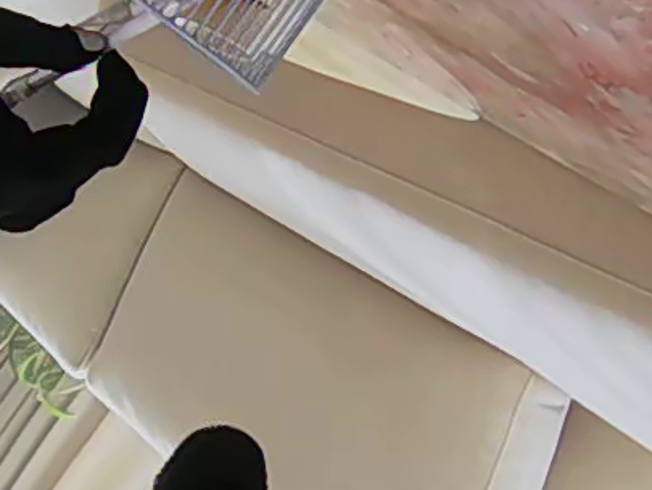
| 3D dist the spot at pixel (432,273) to the spot at pixel (408,240) | 1.4 in |
| the spot at pixel (618,184) distance from viewpoint | 23.7 in |
| distant one of the spot at pixel (432,273), the spot at pixel (177,231) | the spot at pixel (177,231) |
